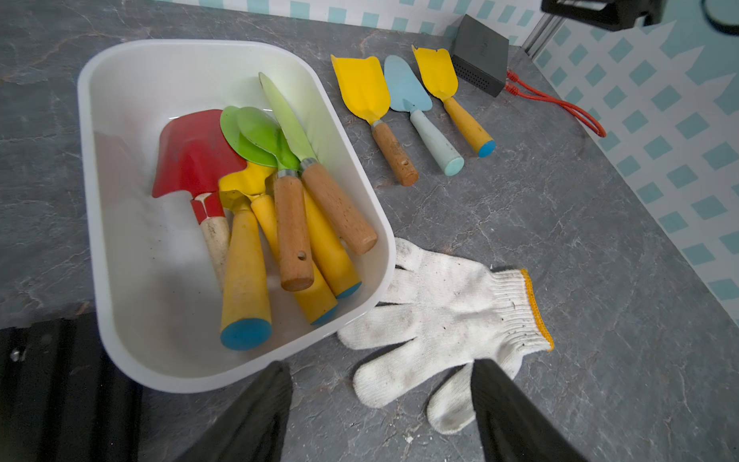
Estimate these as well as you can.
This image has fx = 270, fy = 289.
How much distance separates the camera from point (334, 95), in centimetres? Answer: About 33.6 centimetres.
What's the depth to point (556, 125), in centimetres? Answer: 47.5 centimetres, roughly.
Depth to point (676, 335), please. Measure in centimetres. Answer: The camera is 32.9 centimetres from point (676, 335).
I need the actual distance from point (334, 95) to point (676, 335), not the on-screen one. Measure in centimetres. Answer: That's roughly 51.9 centimetres.
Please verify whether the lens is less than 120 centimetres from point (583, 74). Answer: Yes
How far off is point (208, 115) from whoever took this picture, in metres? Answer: Point (208, 115) sits about 0.244 metres away.
